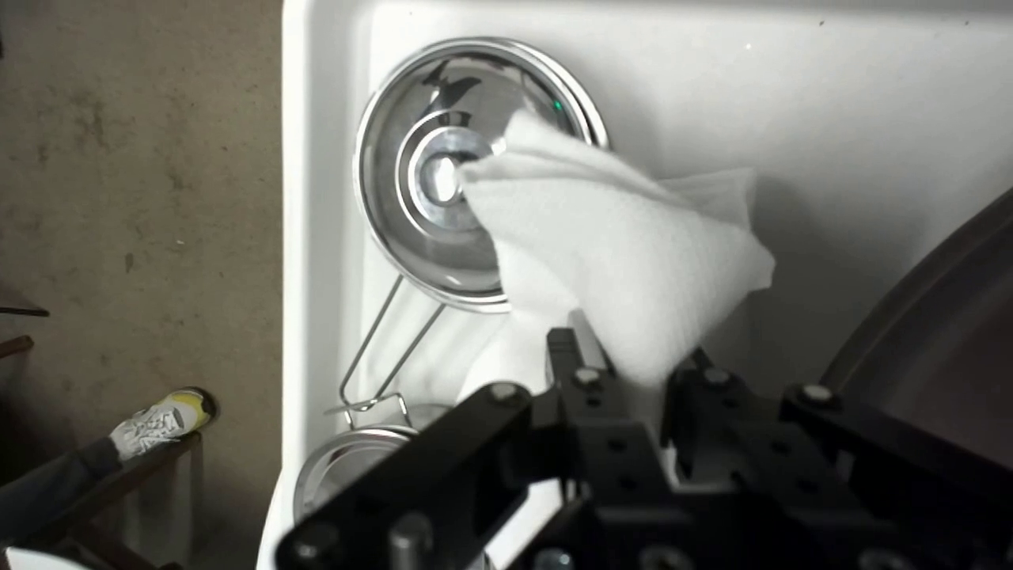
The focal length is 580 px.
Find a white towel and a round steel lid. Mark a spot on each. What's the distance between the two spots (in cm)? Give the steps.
White towel: at (627, 248), depth: about 14.4 cm
Round steel lid: at (445, 104), depth: about 20.5 cm
Difference in the image plane: about 7.5 cm
Depth difference = 20.5 - 14.4 = 6.1 cm
Total distance = sqrt(difference in the image plane^2 + depth difference^2) = sqrt(7.5^2 + 6.1^2) = 9.7 cm
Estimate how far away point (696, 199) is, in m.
0.164
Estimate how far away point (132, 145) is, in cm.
139.7
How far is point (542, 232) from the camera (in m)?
0.159
